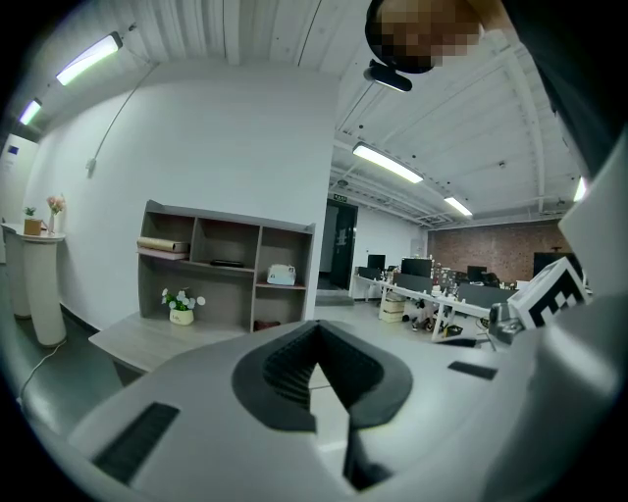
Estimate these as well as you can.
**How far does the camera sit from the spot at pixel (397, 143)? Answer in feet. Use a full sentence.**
The distance from the camera to the spot at pixel (397, 143) is 5.6 feet.

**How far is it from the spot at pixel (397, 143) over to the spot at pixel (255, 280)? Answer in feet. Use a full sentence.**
As the crow flies, the spot at pixel (397, 143) to the spot at pixel (255, 280) is 8.1 feet.

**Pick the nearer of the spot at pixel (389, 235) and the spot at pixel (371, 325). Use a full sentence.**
Of the spot at pixel (389, 235) and the spot at pixel (371, 325), nearest the camera position is the spot at pixel (371, 325).

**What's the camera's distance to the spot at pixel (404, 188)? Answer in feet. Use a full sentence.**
The z-distance from the camera to the spot at pixel (404, 188) is 9.4 feet.

